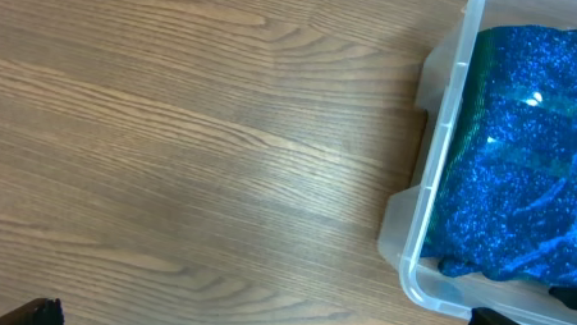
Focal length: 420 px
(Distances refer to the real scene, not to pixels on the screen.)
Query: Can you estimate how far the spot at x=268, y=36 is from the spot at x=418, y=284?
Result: About 300 mm apart.
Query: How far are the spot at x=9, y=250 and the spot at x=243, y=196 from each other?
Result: I'd say 259 mm.
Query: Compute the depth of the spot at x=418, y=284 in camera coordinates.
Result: Looks like 321 mm.
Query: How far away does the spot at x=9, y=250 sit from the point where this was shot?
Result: Estimated at 424 mm.
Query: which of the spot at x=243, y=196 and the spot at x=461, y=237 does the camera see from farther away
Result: the spot at x=243, y=196
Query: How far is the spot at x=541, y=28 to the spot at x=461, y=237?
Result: Somewhere around 177 mm.
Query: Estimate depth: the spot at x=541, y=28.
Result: 342 mm or so.
